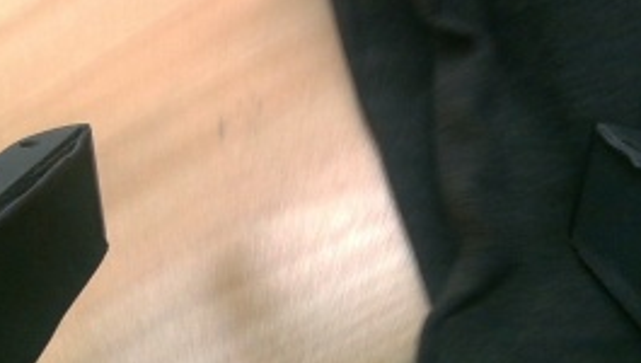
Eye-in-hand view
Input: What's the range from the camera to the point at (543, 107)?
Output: The point at (543, 107) sits about 10.3 centimeters away.
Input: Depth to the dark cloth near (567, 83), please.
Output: I'd say 10.3 centimeters.
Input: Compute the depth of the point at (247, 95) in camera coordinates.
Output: 13.7 centimeters from the camera.
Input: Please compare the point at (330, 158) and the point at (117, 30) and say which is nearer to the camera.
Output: The point at (330, 158) is closest.
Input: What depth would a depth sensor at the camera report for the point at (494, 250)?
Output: 9.7 centimeters, roughly.
